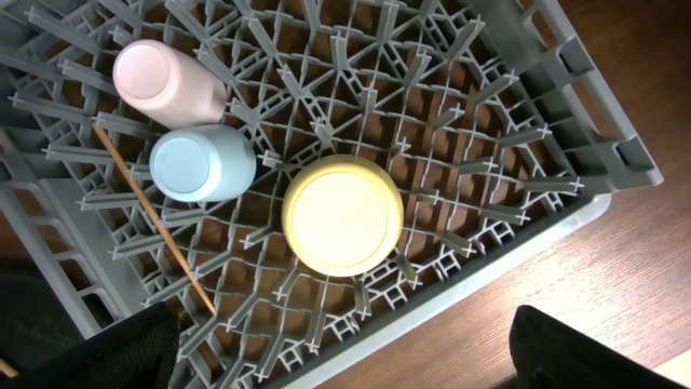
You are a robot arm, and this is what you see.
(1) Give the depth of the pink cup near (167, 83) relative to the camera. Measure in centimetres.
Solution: 28.3 centimetres
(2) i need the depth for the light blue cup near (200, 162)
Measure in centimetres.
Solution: 27.3 centimetres
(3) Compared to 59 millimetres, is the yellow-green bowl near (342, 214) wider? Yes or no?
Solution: Yes
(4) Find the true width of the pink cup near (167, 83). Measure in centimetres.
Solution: 6.2 centimetres
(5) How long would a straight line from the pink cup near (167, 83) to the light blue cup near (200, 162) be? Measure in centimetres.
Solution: 7.3 centimetres
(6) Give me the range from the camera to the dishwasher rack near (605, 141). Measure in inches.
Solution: 12.2 inches
